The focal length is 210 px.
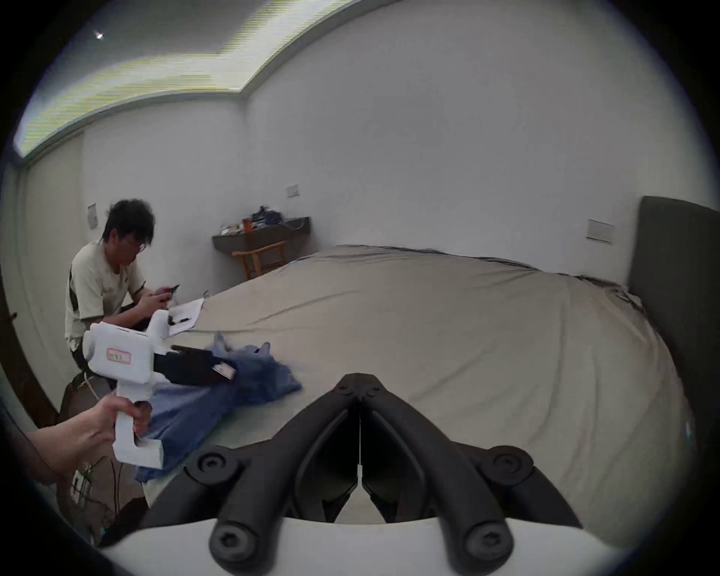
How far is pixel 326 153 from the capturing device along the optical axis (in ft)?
4.41

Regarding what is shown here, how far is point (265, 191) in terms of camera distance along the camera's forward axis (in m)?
1.91

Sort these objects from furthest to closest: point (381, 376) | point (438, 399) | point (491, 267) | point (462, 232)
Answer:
point (462, 232), point (491, 267), point (381, 376), point (438, 399)

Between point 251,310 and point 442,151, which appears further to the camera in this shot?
point 442,151

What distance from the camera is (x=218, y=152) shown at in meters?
1.63

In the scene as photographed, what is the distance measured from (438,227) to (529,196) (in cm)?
54.0

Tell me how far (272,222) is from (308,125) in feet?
2.94

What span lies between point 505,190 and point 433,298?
2.334 feet

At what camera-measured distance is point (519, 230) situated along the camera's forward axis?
85.8 centimetres

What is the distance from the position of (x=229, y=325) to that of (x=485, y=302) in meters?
0.89

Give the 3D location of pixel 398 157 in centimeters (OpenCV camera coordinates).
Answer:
(22.2, -76.2, 108.1)

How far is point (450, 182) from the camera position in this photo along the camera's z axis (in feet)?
3.21

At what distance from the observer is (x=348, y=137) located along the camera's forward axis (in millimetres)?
1191

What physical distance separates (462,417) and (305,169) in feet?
5.95

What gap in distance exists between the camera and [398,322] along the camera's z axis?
0.60 metres

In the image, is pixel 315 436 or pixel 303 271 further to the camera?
pixel 303 271

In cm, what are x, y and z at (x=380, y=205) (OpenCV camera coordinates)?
(12.7, -52.8, 128.6)

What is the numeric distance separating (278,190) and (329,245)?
0.80 m

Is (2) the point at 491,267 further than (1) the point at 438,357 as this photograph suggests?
Yes

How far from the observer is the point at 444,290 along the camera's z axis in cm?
74.8

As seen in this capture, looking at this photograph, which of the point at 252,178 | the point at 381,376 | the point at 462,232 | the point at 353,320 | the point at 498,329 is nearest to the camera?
the point at 381,376

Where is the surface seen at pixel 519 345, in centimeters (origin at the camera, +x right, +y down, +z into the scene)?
(40.0, 14.2, 42.7)

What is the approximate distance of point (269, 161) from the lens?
172.3cm
